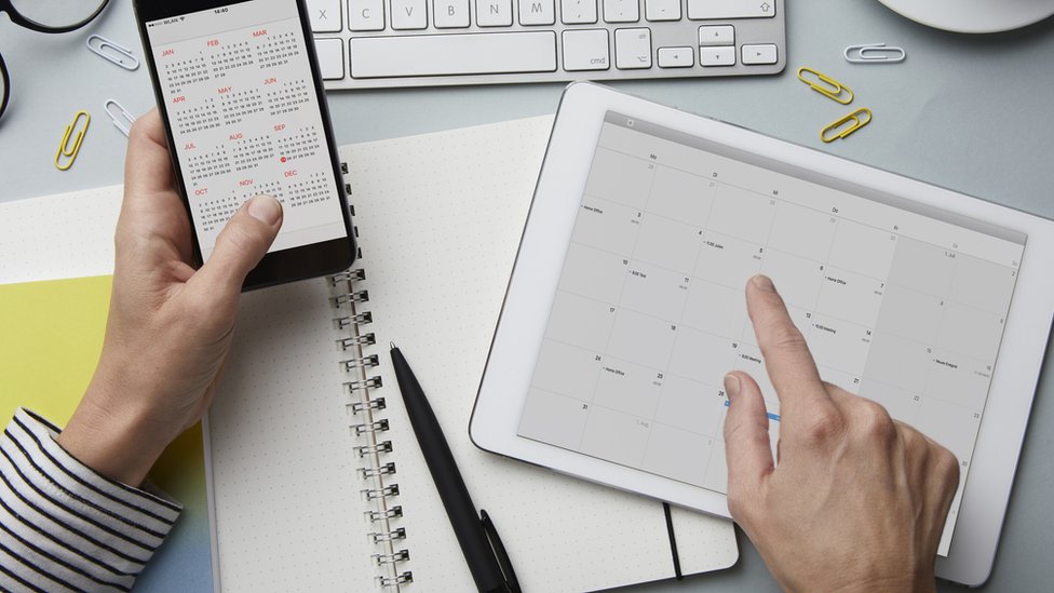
**What's the distance from my viewpoint to the surface at 911,152?**
525 millimeters

**What is the distance between the camera and the surface at 455,445?**
498 millimeters

**how far apart the keyboard key at 453,55 and the notebook spiral binding at 369,422**
170 millimeters

**how far between the surface at 987,278 and the surface at 911,152**
67 millimeters

**How far does the keyboard key at 453,55 lie from the point of view of this shot?**
514 millimeters

**Tell me how far into the scene the notebook spiral binding sits, measured from the camera.**
498 millimeters

